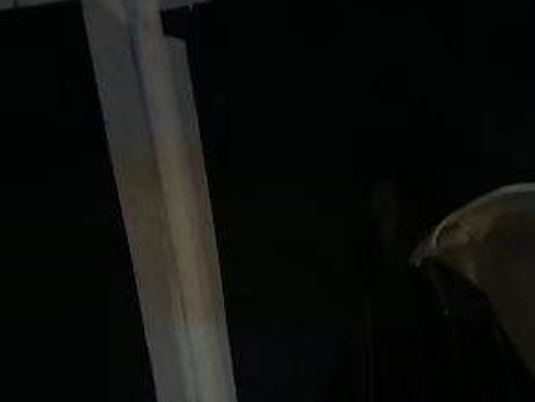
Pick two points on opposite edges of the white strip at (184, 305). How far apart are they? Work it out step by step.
True size ≈ 6.4 cm
Endpoints: (141, 314), (223, 299)
Size in pixels = √((223 - 141)² + (314 - 299)²) = 83 px
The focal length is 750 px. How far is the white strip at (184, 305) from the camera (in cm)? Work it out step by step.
Distance from the camera = focal length × true size / size in pixels = 750 × 6.4 / 83 = 57.8 cm
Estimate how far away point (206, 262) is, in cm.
57.5
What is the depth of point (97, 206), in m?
0.57
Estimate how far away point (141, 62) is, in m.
0.56
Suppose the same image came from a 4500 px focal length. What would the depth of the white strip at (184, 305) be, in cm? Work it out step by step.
Distance from the camera = focal length × true size / size in pixels = 4500 × 6.4 / 83 = 347.0 cm
